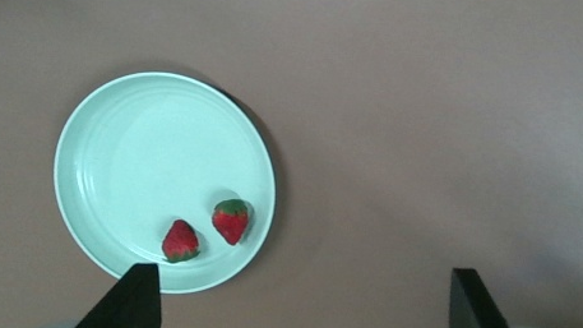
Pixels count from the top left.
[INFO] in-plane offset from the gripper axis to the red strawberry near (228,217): 8.3 centimetres to the left / 5.4 centimetres down.
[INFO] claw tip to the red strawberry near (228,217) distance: 27.4 centimetres.
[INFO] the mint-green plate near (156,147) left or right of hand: Left.
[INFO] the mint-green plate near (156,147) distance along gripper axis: 28.0 centimetres.
